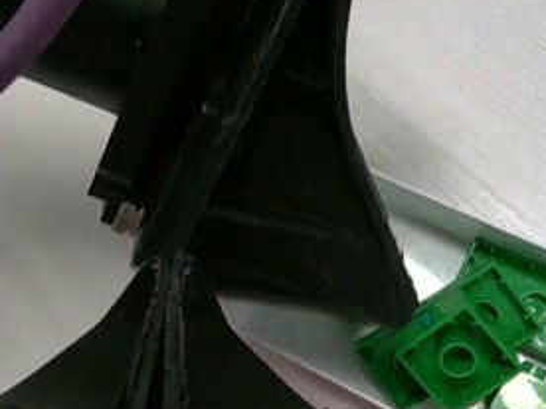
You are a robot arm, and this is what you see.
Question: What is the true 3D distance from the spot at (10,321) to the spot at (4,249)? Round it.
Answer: Around 4 centimetres, point to point.

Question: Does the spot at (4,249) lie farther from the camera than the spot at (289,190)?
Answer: Yes

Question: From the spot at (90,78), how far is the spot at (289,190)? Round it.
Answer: About 6 centimetres apart.

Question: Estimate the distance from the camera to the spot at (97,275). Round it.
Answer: About 36 centimetres from the camera.

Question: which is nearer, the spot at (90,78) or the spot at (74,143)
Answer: the spot at (90,78)

